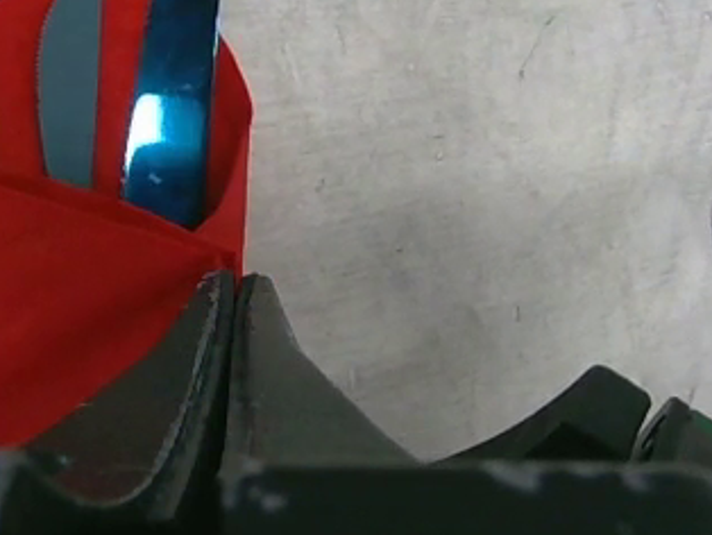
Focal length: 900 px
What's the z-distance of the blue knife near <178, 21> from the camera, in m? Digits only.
0.204
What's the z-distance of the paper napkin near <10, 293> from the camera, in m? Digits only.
0.178
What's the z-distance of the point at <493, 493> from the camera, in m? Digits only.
0.034
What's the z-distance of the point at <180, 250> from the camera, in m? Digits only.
0.163
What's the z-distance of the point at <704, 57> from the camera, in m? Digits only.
0.288
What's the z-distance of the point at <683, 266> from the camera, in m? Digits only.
0.290
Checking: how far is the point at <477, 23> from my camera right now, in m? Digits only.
0.248
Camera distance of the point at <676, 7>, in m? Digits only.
0.281
